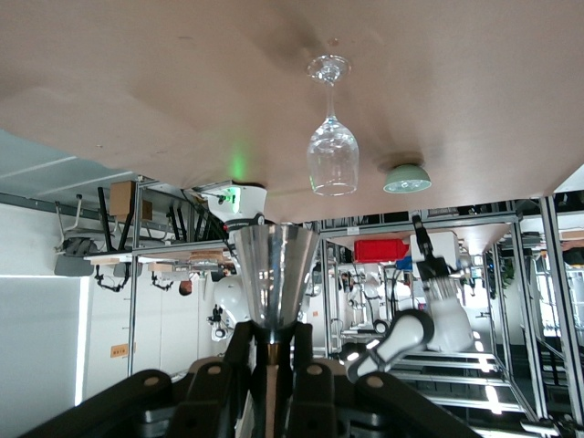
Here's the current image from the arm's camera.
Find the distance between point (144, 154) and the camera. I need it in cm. about 86.3 cm
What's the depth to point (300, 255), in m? about 0.149 m
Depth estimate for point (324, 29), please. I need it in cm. about 46.3 cm
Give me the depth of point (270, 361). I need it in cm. about 13.9 cm
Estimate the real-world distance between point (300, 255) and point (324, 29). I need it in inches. about 16.3 in
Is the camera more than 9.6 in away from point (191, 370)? no
